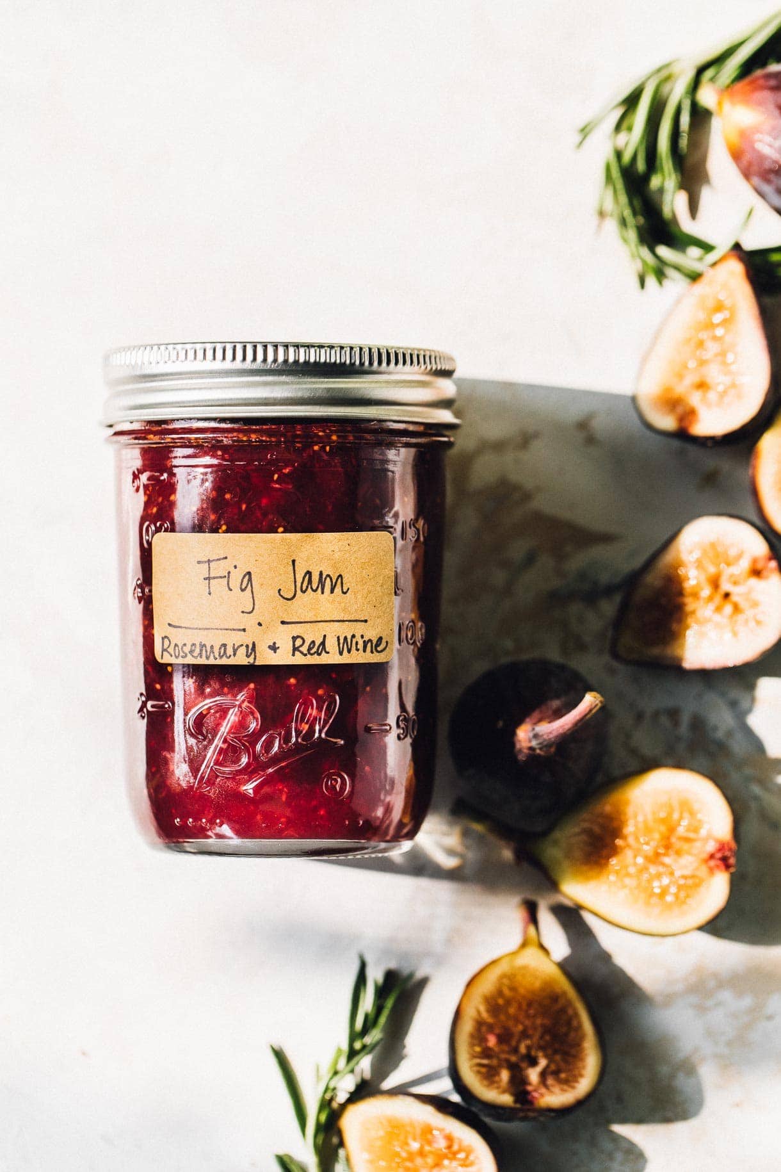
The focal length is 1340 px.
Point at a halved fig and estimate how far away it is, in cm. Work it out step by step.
Location: (522, 1036)
Edges: (525, 900), (525, 1118)
Size in pixels = 1118 - 900 = 218 px
Physical size ~ 5.0 cm
Depth = focal length * physical size / size in pixels = 1340 * 5.0 / 218 = 30.7 cm
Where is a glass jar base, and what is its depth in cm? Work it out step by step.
Location: (286, 848)
Edges: (162, 845), (408, 848)
Size in pixels = sqrt((408 - 162)**2 + (848 - 845)**2) = 246 px
Physical size ~ 5.1 cm
Depth = focal length * physical size / size in pixels = 1340 * 5.1 / 246 = 27.8 cm
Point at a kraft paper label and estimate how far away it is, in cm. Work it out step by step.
Location: (272, 598)
Edges: (152, 598), (391, 598)
Size in pixels = 391 - 152 = 239 px
Physical size ~ 4.7 cm
Depth = focal length * physical size / size in pixels = 1340 * 4.7 / 239 = 26.4 cm
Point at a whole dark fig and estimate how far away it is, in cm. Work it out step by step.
Location: (527, 742)
Edges: (504, 824), (550, 660)
Size in pixels = sqrt((550 - 504)**2 + (824 - 660)**2) = 170 px
Physical size ~ 3.8 cm
Depth = focal length * physical size / size in pixels = 1340 * 3.8 / 170 = 30.0 cm
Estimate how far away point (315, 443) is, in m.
0.26
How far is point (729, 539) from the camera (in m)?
0.31
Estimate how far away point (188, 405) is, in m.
0.27
